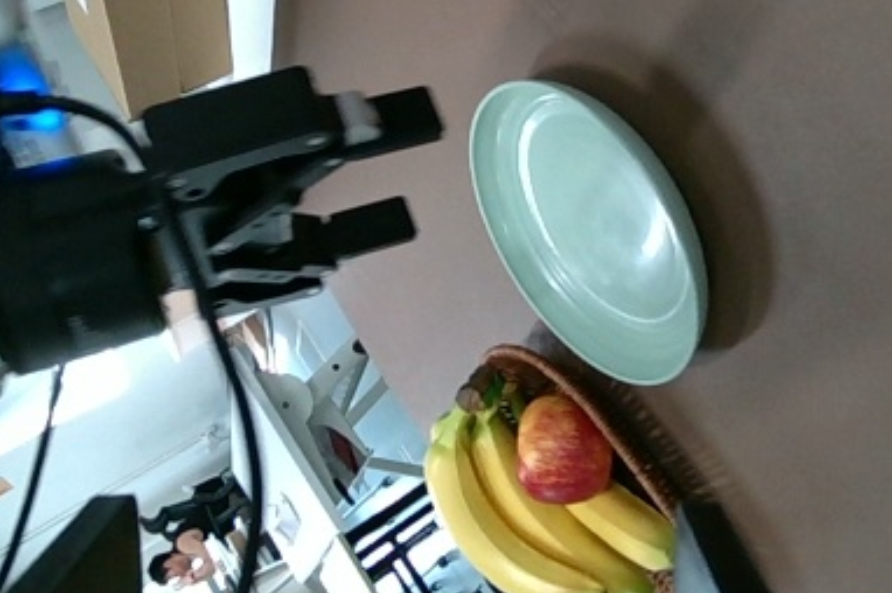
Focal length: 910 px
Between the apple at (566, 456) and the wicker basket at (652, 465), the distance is 5.9 cm.
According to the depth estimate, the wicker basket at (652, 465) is 60.1 cm from the camera.
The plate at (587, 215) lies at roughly 53.4 cm from the camera.
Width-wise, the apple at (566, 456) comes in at 6.2 cm.
